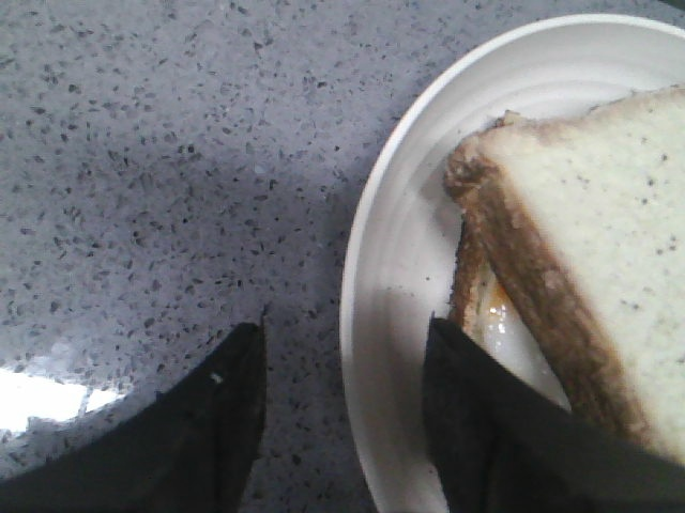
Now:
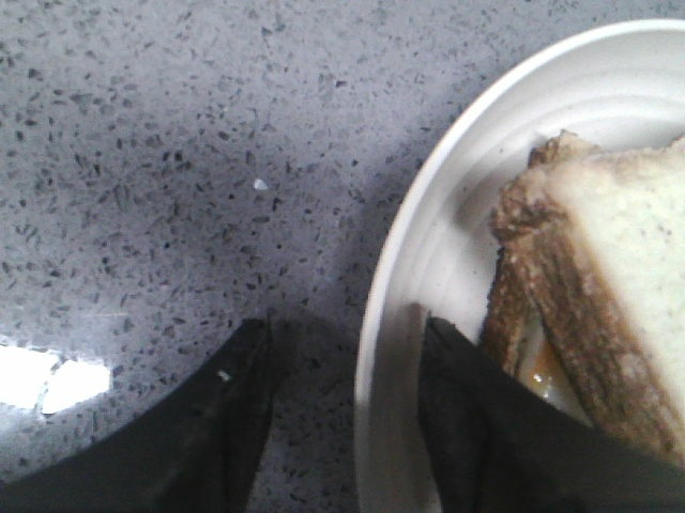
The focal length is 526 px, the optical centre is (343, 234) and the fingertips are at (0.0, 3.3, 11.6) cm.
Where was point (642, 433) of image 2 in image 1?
[568, 335]
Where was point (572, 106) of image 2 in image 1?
[518, 92]
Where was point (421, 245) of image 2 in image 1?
[394, 211]
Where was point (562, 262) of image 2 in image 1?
[497, 206]
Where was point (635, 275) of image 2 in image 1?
[556, 213]
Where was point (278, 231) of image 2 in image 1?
[275, 206]
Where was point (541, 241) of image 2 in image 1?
[482, 192]
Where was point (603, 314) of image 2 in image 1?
[528, 242]
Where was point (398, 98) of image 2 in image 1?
[371, 94]
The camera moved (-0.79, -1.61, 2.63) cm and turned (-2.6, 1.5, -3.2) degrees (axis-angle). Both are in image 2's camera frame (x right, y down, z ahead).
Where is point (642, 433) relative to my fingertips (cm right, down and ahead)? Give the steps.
In image 1: (568, 335)
Lens distortion: small
Corrected for the turn = (568, 335) rotated by (2.6, -1.5, 3.2) degrees = (545, 321)
Disparity in y = 321 - 433 = -112 px
Pixels from centre = 321 - 234 = 87 px
Depth = (focal length · move down - pixels from centre · move ahead) / disparity = (526 · (-1.61) - 87 · 2.63) / (-112) = (-846.86 - 228.81) / (-112) = -1075.67 / (-112) = 9.6 cm
Right of the camera = (x - centre x) · depth / focal length = (642 - 343) · 9.6 / 526 = 5.5 cm
Down from the camera = (y - centre y) · depth / focal length = (433 - 234) · 9.6 / 526 = 3.6 cm
From the fingertips = (right, down, depth) - fingertips = (5.5, 3.6, 9.6) - (0.0, 3.3, 11.6) = (5.5, 0.3, -2.0) cm
If I closed now, would that point be between the fingertips? no
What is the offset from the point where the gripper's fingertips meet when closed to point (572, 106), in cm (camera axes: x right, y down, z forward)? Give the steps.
In image 1: (518, 92)
Lens distortion: small
Corrected for the turn = (518, 92) rotated by (2.6, -1.5, 3.2) degrees = (513, 77)
Disparity in x = 513 - 572 = -59 px
Pixels from centre = 513 - 343 = 170 px
Depth = (focal length · move right - pixels from centre · move ahead) / disparity = (526 · (-0.79) - 170 · 2.63) / (-59) = (-415.54 - 447.1) / (-59) = -862.64 / (-59) = 14.6 cm
Right of the camera = (x - centre x) · depth / focal length = (572 - 343) · 14.6 / 526 = 6.4 cm
Down from the camera = (y - centre y) · depth / focal length = (106 - 234) · 14.6 / 526 = -3.6 cm
From the fingertips = (right, down, depth) - fingertips = (6.4, -3.6, 14.6) - (0.0, 3.3, 11.6) = (6.4, -6.9, 3.0) cm
If I closed now, would that point be between the fingertips? no
